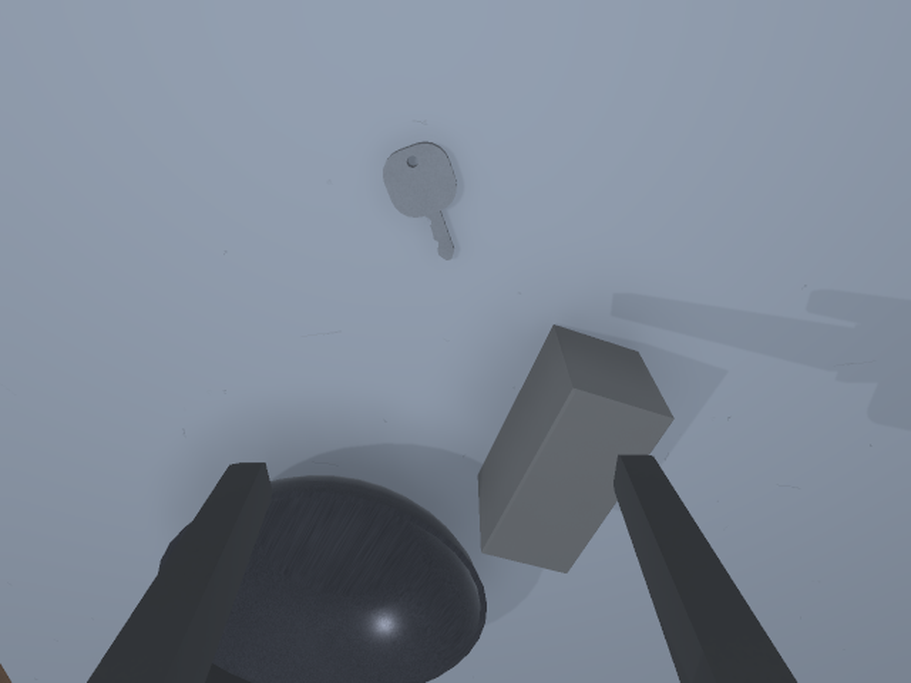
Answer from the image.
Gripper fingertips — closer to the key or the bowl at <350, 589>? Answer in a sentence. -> The key is nearer.
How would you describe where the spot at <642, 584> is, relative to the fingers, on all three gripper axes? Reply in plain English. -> To get to the spot at <642, 584>: 108 mm to the right, 195 mm down and 124 mm forward.
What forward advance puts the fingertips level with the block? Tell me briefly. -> Around 75 mm to go.
